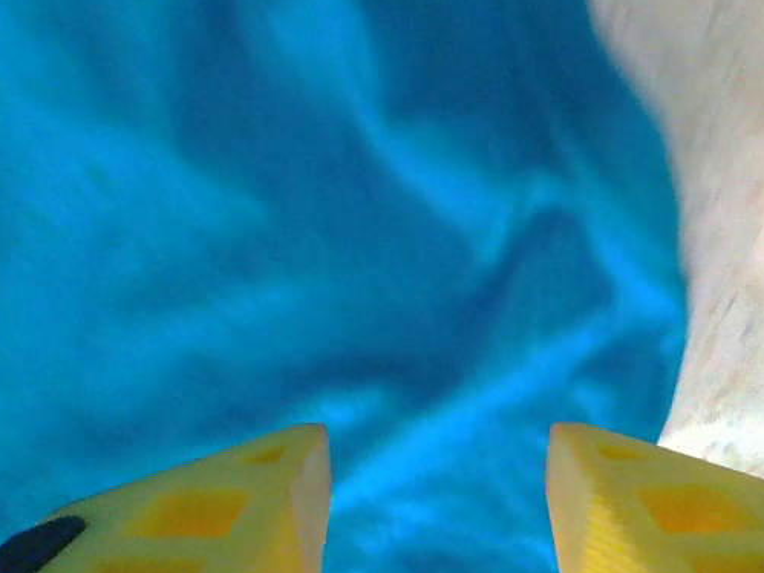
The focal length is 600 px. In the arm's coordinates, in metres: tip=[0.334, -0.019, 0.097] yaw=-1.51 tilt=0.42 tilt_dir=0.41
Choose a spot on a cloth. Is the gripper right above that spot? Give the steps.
Cloth: at (299, 152)
Spot straight below the gripper: (474, 345)
Offset right in the image ≈ -0.046 m
Offset up in the image ≈ 0.051 m
Image right, in the arm's axes = (cos(yaw), sin(yaw)) = (cos(-1.51), sin(-1.51)) = (0.061, -0.998)
Image up, in the arm's axes = (-sin(yaw), cos(yaw)) = (0.998, 0.061)
Move = offset right × image right + offset up × image up = -0.046 × (0.061, -0.998) + 0.051 × (0.998, 0.061) = (0.048, 0.049) m
New position = tip + move = (0.334, -0.019) + (0.048, 0.049) = (0.382, 0.030) m
Distance to move = √(0.048² + 0.049²) = 0.069 m
Lined up (within 0.02 m)? 0.069 ≥ 0.02, so no
